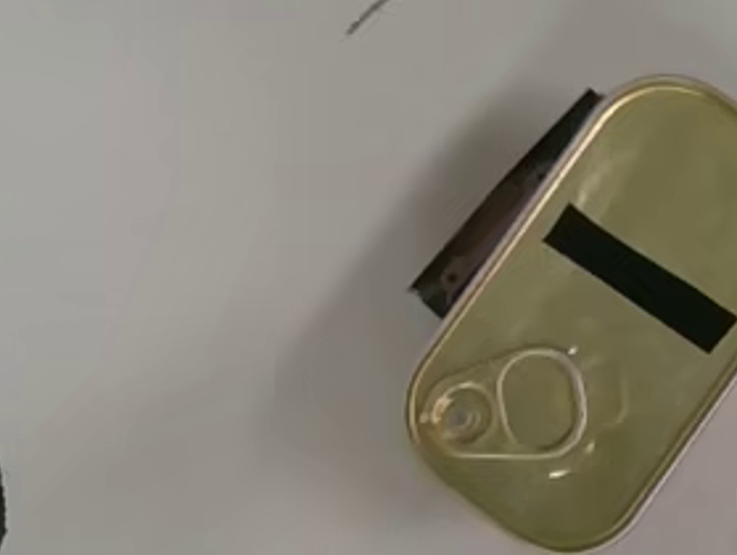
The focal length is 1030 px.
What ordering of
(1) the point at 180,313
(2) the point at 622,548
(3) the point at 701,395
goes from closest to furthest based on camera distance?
(3) the point at 701,395 < (2) the point at 622,548 < (1) the point at 180,313

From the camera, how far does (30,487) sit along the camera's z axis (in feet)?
0.892

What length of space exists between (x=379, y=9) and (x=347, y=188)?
0.159 feet

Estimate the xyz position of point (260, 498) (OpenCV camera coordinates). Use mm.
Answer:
(-27, 56, 265)

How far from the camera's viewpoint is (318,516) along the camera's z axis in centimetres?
26.2

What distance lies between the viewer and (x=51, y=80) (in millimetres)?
282

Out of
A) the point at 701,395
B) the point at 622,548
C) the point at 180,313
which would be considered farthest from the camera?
the point at 180,313

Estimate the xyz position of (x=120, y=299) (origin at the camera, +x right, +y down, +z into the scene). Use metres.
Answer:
(-0.064, 0.006, 0.274)

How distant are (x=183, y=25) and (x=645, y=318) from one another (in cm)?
14.9

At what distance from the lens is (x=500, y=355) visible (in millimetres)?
209

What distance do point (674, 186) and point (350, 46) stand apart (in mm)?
104

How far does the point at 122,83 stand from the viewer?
0.280 metres

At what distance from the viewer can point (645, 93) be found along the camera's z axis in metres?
0.208

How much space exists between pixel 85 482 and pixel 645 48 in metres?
0.183

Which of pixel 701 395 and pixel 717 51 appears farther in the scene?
pixel 717 51

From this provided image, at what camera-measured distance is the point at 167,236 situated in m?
0.275

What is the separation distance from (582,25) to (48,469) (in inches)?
7.10

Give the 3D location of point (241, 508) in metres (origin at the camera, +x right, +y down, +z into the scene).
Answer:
(-0.032, 0.059, 0.265)

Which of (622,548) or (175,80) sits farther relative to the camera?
(175,80)

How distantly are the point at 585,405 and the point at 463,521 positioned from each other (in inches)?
2.58

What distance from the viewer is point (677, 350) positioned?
0.204 m

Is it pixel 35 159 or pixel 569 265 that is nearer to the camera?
pixel 569 265

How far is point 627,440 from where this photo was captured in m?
0.204
